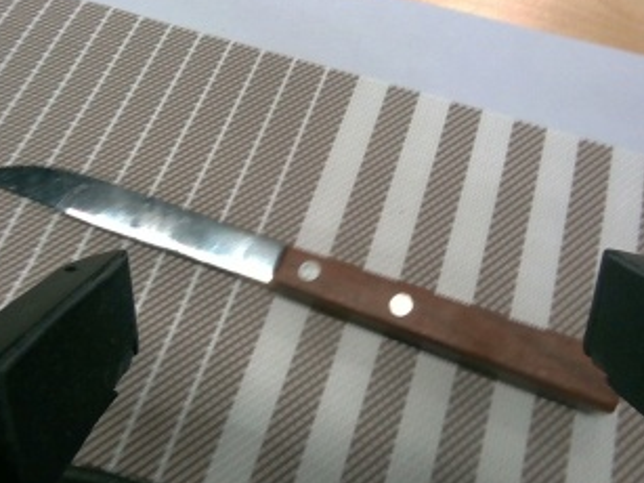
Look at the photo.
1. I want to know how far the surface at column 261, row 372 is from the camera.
Approx. 5.1 inches
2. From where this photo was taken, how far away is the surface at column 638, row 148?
Approx. 6.1 inches
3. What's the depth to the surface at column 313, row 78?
Approx. 6.5 inches
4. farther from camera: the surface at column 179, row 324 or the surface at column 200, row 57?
The surface at column 200, row 57
